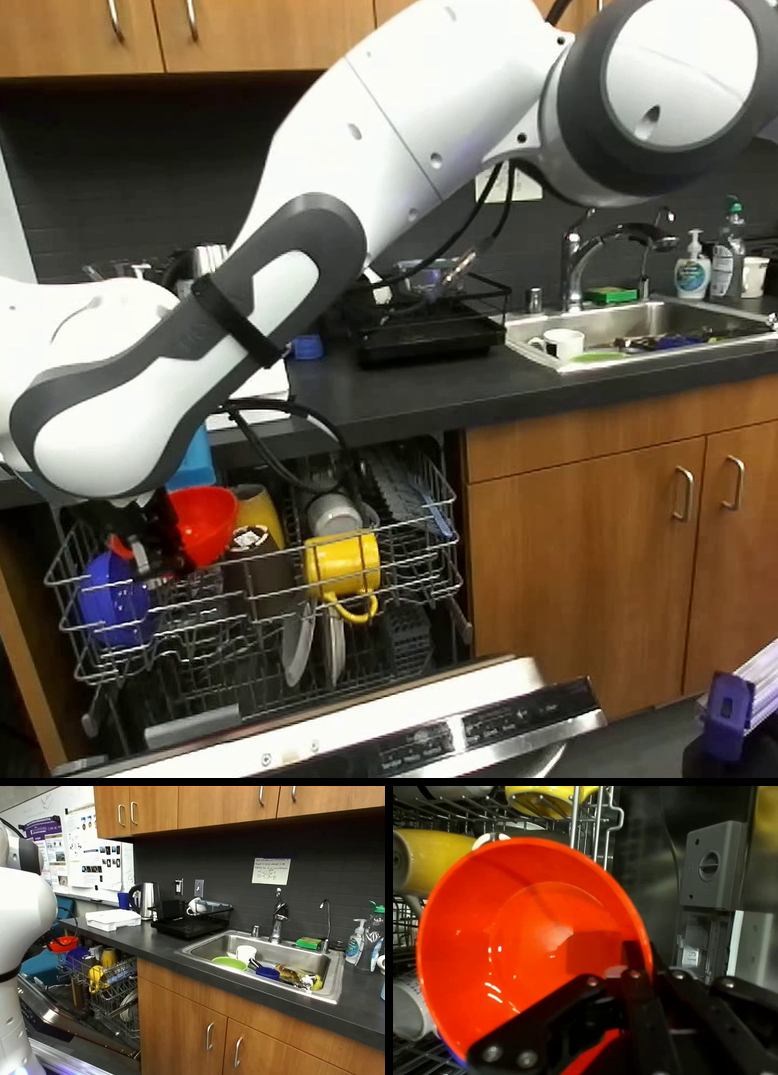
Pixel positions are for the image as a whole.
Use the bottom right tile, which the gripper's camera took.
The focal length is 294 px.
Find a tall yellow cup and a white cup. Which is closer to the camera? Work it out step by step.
Tall yellow cup: at (435, 859), depth ≈ 31.3 cm
White cup: at (402, 1010), depth ≈ 35.5 cm
Compare the depths: 31.3 < 35.5
Answer: tall yellow cup
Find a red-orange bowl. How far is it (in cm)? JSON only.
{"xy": [522, 906], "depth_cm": 20.0}
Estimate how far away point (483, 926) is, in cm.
20.3
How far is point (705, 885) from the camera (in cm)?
36.7
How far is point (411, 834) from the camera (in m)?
0.305
